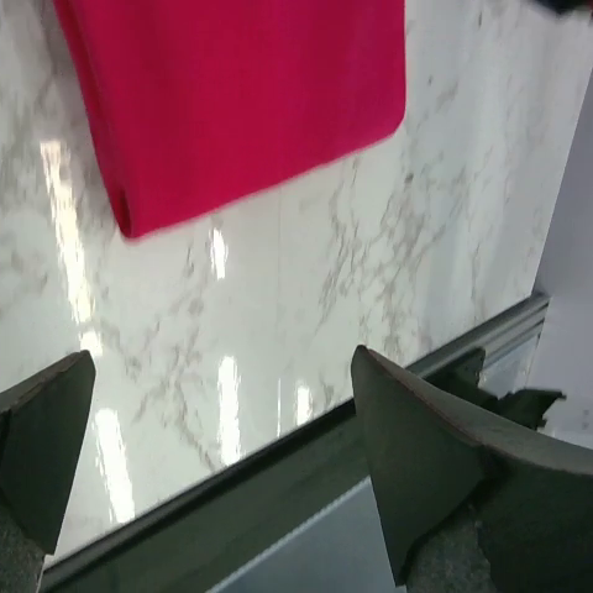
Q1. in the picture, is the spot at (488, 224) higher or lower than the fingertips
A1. higher

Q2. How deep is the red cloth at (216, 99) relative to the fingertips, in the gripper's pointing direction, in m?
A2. 0.175 m

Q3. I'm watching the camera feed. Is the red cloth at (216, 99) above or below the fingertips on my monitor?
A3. above

